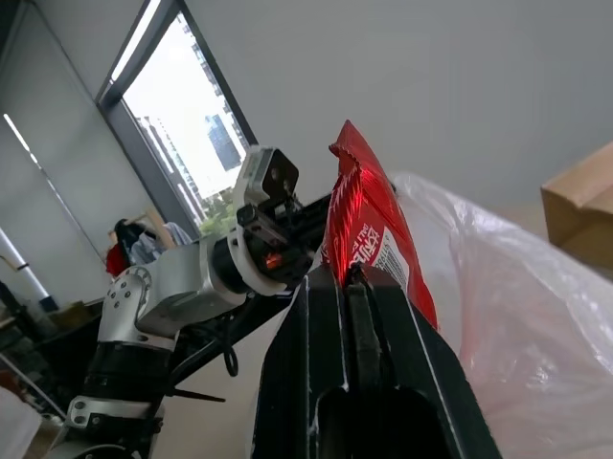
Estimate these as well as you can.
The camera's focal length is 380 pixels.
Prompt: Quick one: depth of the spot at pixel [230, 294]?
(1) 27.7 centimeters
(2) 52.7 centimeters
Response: 1

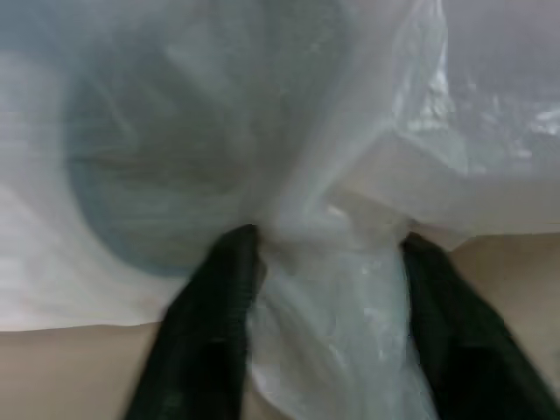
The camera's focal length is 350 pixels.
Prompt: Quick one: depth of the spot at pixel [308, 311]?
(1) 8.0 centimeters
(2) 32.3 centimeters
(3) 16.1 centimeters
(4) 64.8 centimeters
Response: 1

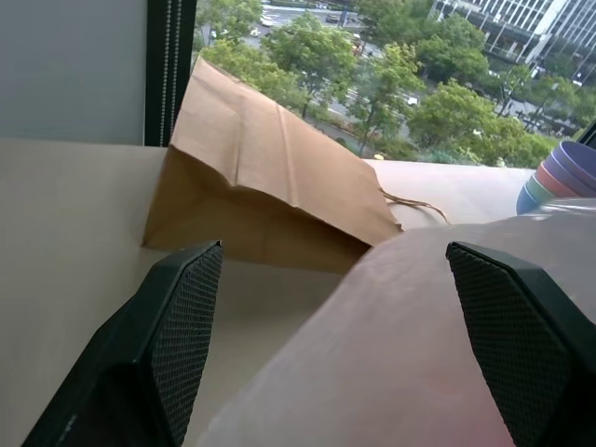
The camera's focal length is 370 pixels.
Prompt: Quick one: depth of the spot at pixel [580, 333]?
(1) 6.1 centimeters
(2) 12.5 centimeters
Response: 1

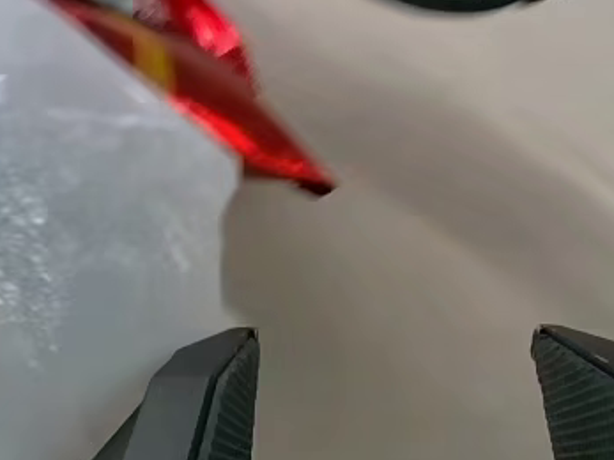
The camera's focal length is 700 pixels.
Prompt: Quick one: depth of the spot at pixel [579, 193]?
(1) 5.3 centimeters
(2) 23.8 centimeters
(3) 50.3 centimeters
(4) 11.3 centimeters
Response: 2

